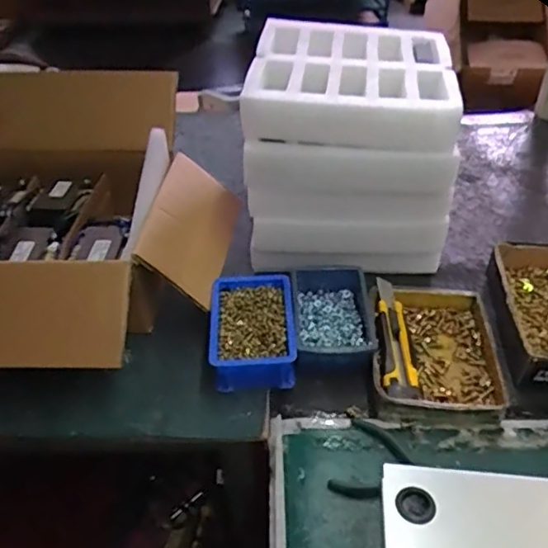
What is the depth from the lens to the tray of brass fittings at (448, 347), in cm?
67.6
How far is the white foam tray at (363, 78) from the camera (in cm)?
76.4
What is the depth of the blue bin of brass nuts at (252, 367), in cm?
71.0
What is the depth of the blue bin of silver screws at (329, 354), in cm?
72.7
